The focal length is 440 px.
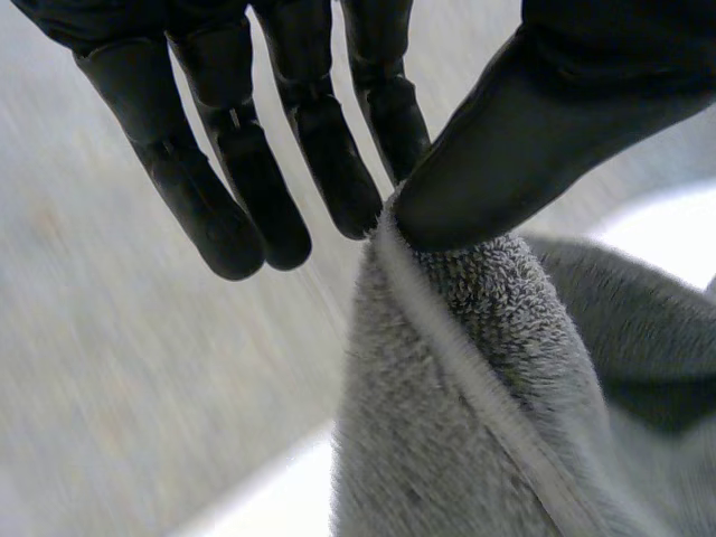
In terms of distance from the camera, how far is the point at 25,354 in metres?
0.483

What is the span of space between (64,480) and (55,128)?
405 millimetres

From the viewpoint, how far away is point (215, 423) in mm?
553

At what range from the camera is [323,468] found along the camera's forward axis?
49.4 centimetres

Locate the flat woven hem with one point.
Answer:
(470, 369)

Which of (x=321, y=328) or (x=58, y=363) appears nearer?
(x=58, y=363)

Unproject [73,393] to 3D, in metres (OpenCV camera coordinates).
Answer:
(-0.327, 0.138, 0.497)

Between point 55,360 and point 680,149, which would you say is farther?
point 680,149

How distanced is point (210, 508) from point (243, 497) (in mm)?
49

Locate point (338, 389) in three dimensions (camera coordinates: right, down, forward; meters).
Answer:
(-0.029, 0.165, 0.616)

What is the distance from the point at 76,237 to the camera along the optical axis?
511 millimetres

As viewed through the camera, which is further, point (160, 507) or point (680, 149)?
point (680, 149)

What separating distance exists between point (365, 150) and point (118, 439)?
505 mm

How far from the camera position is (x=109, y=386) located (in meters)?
0.512

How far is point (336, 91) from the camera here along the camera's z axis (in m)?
0.660

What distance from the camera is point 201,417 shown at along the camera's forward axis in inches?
21.54

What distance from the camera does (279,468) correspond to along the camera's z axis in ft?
1.818

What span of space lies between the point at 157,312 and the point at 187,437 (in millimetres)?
159
